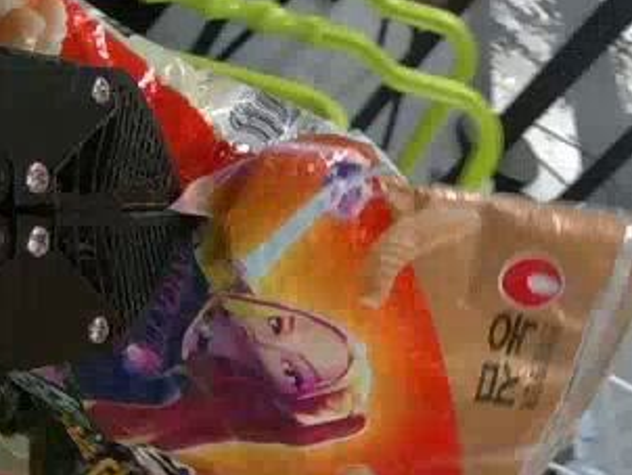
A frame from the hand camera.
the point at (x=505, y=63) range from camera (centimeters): 298.3
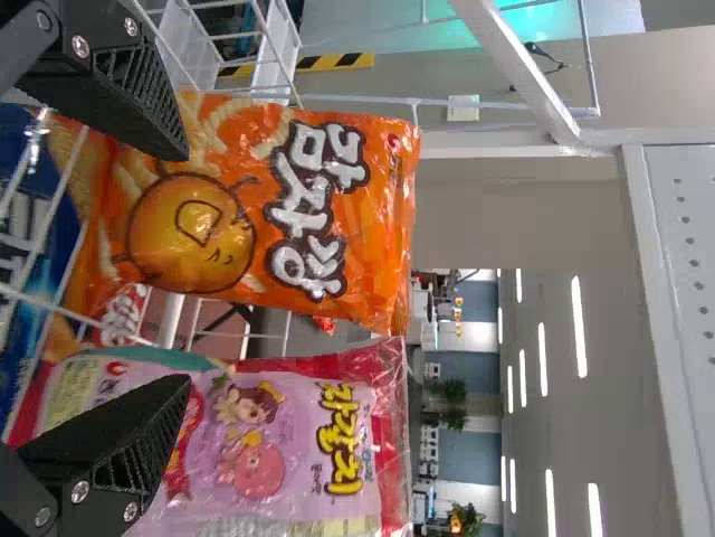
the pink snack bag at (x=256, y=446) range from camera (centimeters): 22.4
